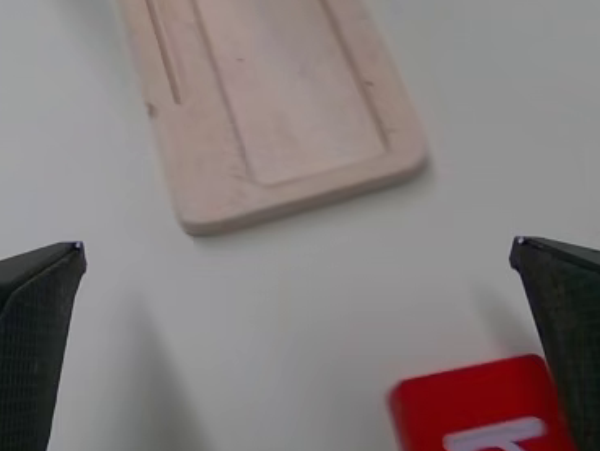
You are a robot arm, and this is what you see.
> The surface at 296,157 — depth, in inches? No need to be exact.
6
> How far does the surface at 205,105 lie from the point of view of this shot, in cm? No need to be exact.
15
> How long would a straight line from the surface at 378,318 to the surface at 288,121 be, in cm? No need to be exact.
5
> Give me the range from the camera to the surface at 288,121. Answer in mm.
154
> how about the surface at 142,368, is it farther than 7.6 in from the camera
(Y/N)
N.
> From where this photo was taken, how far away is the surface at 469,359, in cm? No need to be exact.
14
